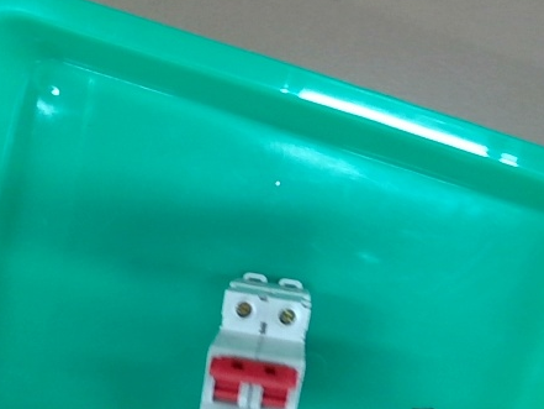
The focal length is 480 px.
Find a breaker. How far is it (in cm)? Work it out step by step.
Position in the image: (254, 372)
Endpoints: (207, 365), (302, 380)
Apparent span = sqrt((302 - 207)^2 + (380 - 365)^2) = 96 px
Physical span: about 3.5 cm
Distance from the camera = focal length * physical span / apparent span = 480 * 3.5 / 96 = 17.5 cm
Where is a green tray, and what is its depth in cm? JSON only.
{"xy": [111, 162], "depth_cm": 22.7}
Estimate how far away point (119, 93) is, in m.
0.223
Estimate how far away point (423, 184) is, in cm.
22.9
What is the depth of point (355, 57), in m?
0.222
